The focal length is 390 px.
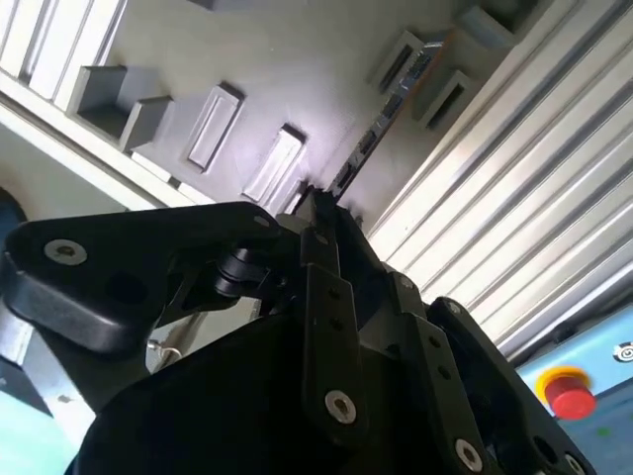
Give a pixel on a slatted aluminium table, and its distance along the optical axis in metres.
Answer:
(495,198), 0.267 metres

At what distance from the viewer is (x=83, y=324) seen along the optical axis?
0.06 meters

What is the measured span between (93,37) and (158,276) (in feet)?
0.81

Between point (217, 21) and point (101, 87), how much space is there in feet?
0.27

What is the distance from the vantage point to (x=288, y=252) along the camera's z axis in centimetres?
11.2

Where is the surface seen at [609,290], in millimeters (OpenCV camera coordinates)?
(217, 40, 286)

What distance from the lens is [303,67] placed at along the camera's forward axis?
238 millimetres

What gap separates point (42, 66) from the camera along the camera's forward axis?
261mm

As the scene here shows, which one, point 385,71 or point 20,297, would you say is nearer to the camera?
point 20,297

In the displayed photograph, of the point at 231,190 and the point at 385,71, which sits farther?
the point at 231,190

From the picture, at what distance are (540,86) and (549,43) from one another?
0.02 metres

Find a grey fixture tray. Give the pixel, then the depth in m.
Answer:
(298, 59), 0.237 m

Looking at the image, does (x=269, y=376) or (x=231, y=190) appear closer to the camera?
(x=269, y=376)

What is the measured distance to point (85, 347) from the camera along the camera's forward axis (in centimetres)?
6.6

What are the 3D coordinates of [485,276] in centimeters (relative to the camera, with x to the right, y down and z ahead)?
(12.7, 3.0, 29.1)

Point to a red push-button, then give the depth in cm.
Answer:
[571,391], 26.5 cm

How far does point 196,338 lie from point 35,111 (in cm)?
28.7

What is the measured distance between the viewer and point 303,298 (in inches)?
3.41

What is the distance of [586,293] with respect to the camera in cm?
28.8

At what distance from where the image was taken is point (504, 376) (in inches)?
3.76
